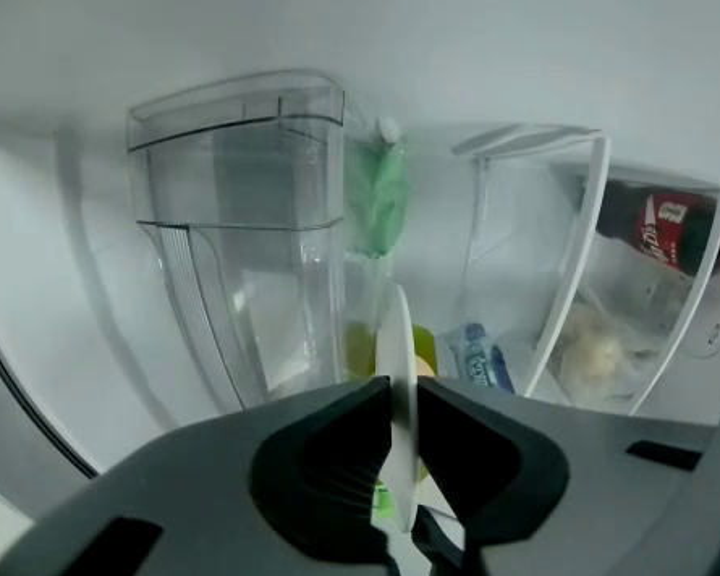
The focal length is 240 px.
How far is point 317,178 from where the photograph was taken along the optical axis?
0.359 ft

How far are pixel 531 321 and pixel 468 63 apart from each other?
532 millimetres

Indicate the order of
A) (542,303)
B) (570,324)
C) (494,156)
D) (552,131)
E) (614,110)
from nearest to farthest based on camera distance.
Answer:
(614,110)
(552,131)
(494,156)
(570,324)
(542,303)

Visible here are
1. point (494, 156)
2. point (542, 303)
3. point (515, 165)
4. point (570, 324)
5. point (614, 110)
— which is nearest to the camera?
point (614, 110)

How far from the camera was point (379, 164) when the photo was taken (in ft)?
0.848

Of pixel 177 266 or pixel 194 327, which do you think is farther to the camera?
pixel 194 327

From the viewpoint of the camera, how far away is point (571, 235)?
34.8cm

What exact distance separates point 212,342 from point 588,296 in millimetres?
563

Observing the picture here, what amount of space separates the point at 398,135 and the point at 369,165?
58 millimetres

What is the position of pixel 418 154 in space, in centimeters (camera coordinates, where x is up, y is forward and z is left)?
(20.9, 33.8, -8.7)

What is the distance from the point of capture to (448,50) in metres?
0.053

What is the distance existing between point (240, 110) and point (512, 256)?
1.485 feet

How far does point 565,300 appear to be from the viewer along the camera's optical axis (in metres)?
0.139

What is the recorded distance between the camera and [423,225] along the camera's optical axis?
0.395 metres

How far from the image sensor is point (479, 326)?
0.457 m

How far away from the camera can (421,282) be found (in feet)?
1.461

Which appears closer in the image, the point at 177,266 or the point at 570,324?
the point at 177,266

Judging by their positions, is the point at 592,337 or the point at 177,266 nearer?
the point at 177,266

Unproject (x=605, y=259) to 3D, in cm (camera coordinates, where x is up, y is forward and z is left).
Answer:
(4.2, 34.1, -49.1)

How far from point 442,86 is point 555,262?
45.6 centimetres

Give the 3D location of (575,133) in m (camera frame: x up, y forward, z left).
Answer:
(0.097, 0.099, -0.135)

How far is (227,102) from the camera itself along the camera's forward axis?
91 mm

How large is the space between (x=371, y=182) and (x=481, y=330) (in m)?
0.357
